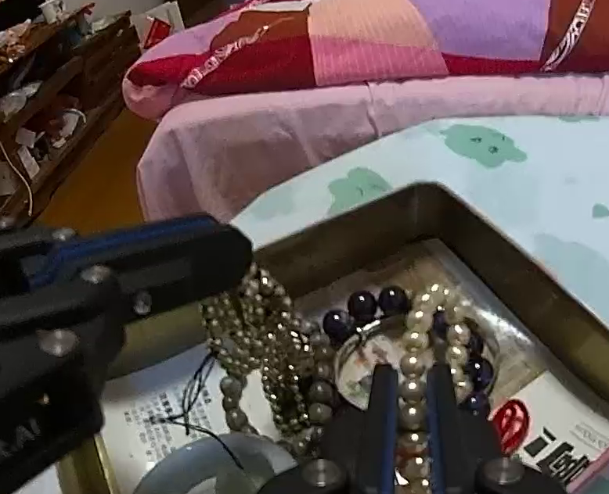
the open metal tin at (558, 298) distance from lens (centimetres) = 16.9
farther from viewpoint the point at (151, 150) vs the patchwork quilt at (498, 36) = point at (151, 150)
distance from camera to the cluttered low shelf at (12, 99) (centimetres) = 146.5
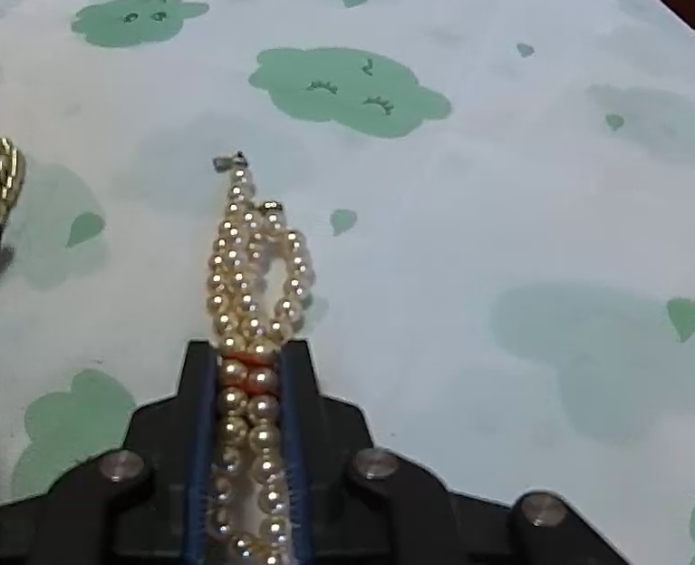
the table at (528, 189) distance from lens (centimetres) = 16.2
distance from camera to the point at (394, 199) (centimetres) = 16.0
